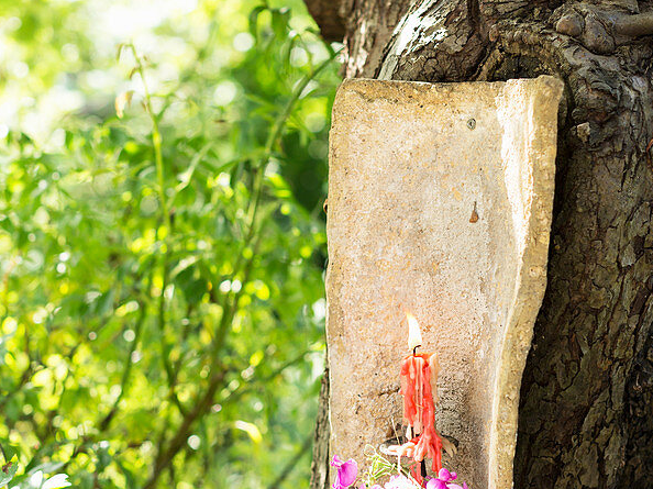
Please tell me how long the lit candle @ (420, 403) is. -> About 9.1 centimeters.
